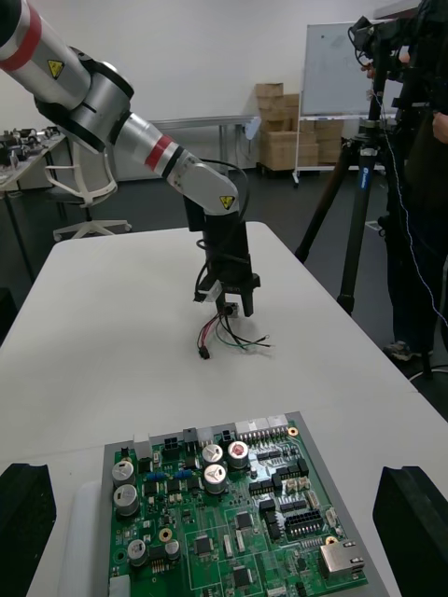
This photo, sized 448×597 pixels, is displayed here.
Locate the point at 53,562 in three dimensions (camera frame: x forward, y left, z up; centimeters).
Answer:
(38.2, 17.4, -27.8)

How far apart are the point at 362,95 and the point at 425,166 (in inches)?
156.19

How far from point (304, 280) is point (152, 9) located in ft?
14.371

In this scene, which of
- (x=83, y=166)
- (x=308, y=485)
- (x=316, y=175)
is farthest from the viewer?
(x=316, y=175)

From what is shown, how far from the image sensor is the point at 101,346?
0.709 metres

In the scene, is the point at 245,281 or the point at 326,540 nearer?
the point at 326,540

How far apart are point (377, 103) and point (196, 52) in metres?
3.978

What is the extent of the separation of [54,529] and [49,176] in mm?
2990

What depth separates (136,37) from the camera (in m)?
3.986

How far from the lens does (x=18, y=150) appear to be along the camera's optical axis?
2914 millimetres

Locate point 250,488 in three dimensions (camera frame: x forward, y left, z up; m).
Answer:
(0.299, -0.026, -0.155)

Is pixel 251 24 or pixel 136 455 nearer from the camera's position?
pixel 136 455

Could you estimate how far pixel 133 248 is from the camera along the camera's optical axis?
1.152 meters

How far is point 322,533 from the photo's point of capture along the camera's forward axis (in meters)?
0.270

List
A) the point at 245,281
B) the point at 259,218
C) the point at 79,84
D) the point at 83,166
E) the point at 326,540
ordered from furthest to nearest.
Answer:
the point at 259,218, the point at 83,166, the point at 245,281, the point at 79,84, the point at 326,540

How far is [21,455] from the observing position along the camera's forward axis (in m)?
0.497

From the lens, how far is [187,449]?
0.331 m

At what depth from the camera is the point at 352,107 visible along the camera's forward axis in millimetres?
4210

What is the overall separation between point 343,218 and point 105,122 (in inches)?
137.57

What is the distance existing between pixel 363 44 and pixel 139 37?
155.73 inches

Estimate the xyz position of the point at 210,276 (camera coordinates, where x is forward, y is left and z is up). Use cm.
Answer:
(69.1, 1.6, 4.3)

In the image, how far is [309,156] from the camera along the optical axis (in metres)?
4.614

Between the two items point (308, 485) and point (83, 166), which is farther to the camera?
point (83, 166)
